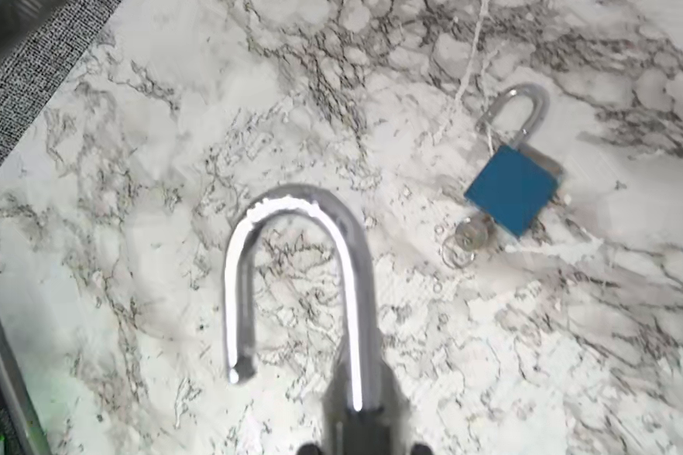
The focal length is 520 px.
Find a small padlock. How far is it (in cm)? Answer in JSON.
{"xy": [514, 186], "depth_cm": 27.2}
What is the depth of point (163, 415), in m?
0.336
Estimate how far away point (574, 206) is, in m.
0.268
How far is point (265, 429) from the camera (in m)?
0.301
